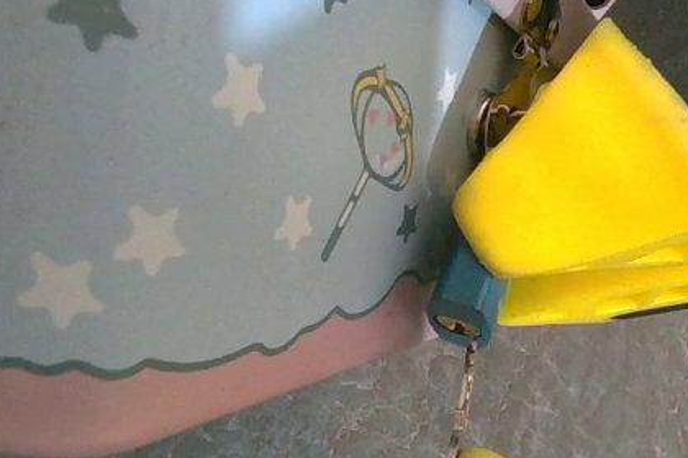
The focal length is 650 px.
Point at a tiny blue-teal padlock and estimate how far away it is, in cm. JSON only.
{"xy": [467, 295], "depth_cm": 10.0}
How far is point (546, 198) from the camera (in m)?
0.094
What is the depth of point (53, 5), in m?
0.051
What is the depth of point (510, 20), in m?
0.103
